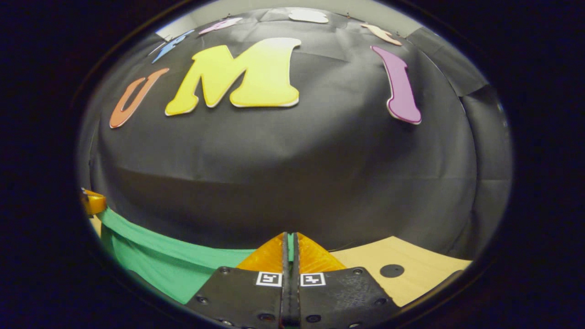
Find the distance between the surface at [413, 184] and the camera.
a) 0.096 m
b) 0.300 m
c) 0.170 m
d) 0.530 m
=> b) 0.300 m
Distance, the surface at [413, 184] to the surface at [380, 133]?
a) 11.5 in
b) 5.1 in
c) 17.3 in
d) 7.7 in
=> d) 7.7 in
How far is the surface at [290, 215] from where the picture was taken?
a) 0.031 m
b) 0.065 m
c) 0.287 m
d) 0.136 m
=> c) 0.287 m
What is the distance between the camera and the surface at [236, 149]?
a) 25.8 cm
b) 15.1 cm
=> a) 25.8 cm
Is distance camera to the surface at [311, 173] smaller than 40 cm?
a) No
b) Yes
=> b) Yes
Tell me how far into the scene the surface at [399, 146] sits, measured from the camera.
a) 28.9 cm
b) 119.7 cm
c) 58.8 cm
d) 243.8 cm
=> a) 28.9 cm
